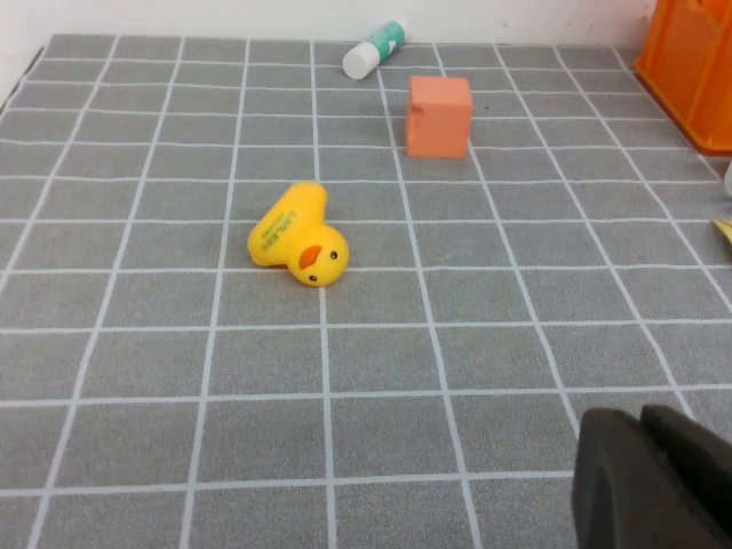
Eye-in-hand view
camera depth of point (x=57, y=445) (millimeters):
259
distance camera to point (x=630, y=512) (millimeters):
79
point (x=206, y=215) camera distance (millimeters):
374
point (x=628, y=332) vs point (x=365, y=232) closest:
point (x=628, y=332)
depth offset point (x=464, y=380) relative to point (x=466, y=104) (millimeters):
-115
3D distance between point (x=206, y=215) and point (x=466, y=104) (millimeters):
164
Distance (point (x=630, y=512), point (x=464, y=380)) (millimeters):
213
